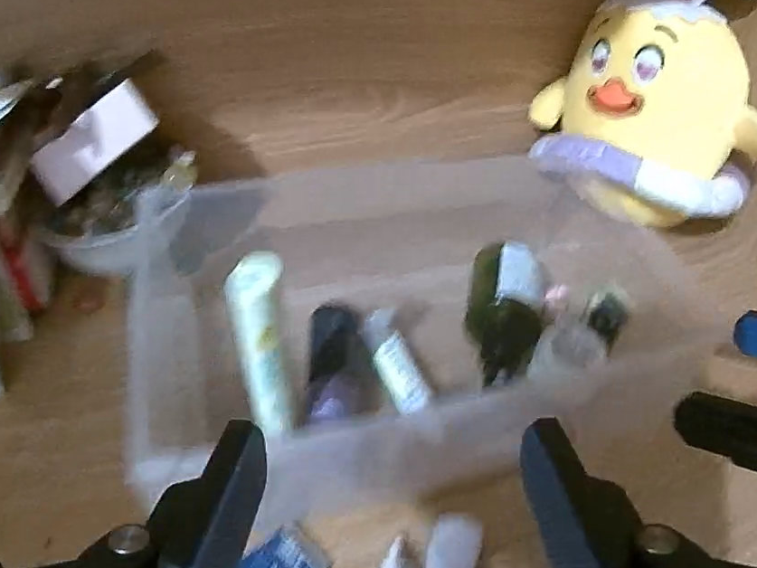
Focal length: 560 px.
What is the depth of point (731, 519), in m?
0.229
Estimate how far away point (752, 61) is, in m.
0.349
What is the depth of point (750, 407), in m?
0.141
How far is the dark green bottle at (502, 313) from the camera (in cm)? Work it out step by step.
Physical size ≈ 3.9 cm
Edge pixels: (467, 311), (542, 317)
Size in pixels = √((542 - 467)² + (317 - 311)²) = 75 px
Depth = focal length · physical size / size in pixels = 560 · 3.9 / 75 = 29.1 cm
